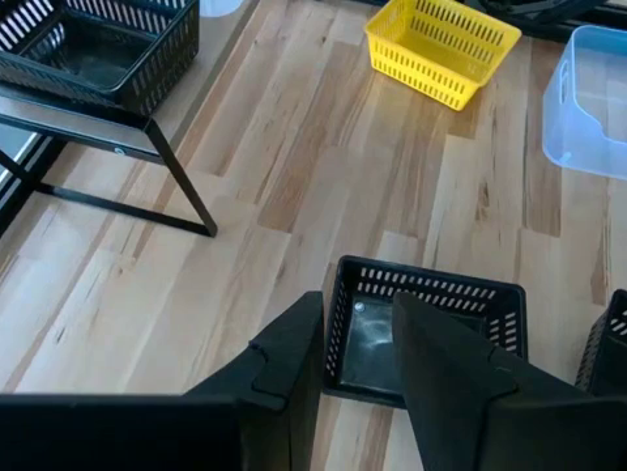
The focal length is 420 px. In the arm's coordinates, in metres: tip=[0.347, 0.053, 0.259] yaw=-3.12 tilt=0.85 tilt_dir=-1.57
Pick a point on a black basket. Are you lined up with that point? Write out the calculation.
Black basket: pixel (482, 301)
Going straight down, the gripper lands at: (334, 422)
Gap right in the image: about 0.130 m
Gap up in the image: about 0.094 m
Image right, in the arm's axes = (cos(yaw), sin(yaw)) = (cos(-3.12), sin(-3.12)) = (-1.000, -0.022)
Image up, in the arm's axes = (-sin(yaw), cos(yaw)) = (0.022, -1.000)
Move = gap right * image right + gap up * image up = 0.130 * (-1.000, -0.022) + 0.094 * (0.022, -1.000) = (-0.128, -0.097) m
Target = tip + move = (0.347, 0.053) + (-0.128, -0.097) = (0.219, -0.044) m
Length of the move = sqrt((-0.128)^2 + (-0.097)^2) = 0.161 m
Lined up (within 0.02 m)? 0.161 >= 0.02, so no
